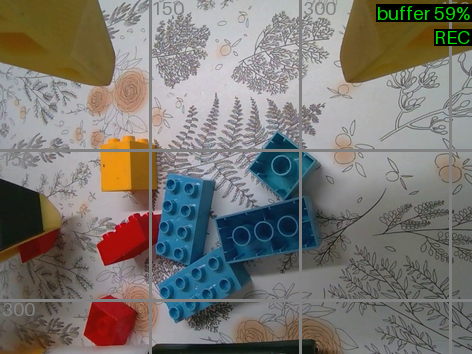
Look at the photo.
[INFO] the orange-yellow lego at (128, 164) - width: 0.044 m.
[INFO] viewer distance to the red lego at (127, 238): 0.218 m.
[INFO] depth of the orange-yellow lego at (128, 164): 0.219 m.
